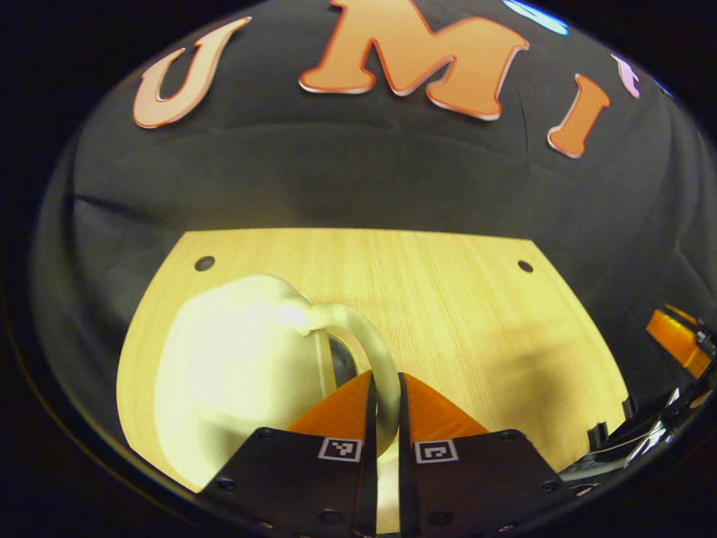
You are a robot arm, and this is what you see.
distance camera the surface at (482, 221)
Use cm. 60.6cm
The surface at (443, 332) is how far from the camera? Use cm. 43.2cm
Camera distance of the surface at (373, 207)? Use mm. 563mm
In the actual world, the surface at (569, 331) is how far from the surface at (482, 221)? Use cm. 43.2cm
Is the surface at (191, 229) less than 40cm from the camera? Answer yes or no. No
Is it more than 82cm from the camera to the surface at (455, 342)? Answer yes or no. No
